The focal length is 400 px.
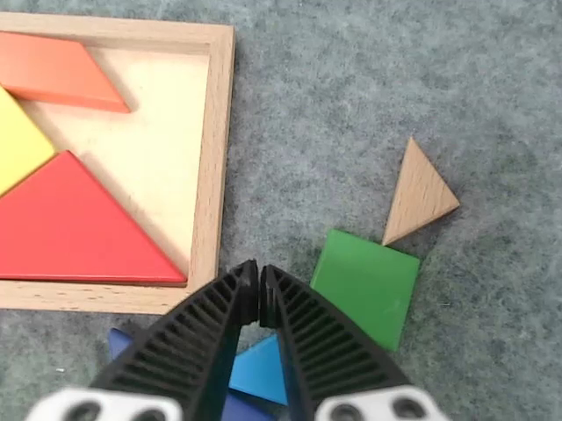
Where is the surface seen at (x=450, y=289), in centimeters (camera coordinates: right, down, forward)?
(6.8, 3.3, 15.7)

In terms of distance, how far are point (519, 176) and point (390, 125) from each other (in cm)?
5.8

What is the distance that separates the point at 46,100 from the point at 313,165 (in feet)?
0.38

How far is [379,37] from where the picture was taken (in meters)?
0.19

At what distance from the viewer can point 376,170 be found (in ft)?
0.56

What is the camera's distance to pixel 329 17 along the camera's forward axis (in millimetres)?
188

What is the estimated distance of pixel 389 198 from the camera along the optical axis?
16.6 cm

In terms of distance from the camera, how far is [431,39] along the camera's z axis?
0.609ft

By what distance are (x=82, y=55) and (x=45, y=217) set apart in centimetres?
6.9

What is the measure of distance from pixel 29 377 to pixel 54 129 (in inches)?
3.82

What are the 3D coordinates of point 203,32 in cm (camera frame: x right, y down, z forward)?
(-3.2, -7.6, 17.5)

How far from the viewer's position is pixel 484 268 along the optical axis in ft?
0.52

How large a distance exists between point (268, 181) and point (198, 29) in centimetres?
7.4

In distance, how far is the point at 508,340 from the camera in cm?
15.2

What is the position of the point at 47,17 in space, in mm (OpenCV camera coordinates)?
(-100, -82, 174)

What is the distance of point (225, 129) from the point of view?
16.5 centimetres

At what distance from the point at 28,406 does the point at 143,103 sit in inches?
4.90

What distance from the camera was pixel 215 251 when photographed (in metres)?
0.15
